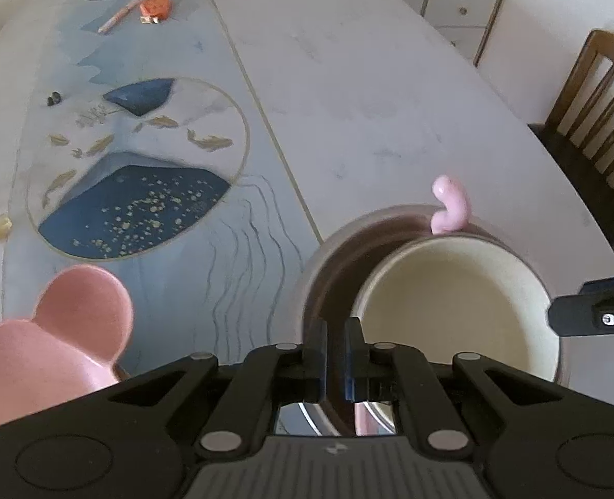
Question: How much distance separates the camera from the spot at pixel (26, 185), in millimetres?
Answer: I'd estimate 331 mm.

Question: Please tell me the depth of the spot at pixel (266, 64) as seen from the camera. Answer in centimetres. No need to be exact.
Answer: It's about 43 cm away.

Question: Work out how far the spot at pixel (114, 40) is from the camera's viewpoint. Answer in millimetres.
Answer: Its depth is about 473 mm.

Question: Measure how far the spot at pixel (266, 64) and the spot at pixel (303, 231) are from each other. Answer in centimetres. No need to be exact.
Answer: roughly 25 cm

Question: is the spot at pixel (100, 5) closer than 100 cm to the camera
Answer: Yes.

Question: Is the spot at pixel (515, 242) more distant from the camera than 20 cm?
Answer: Yes.

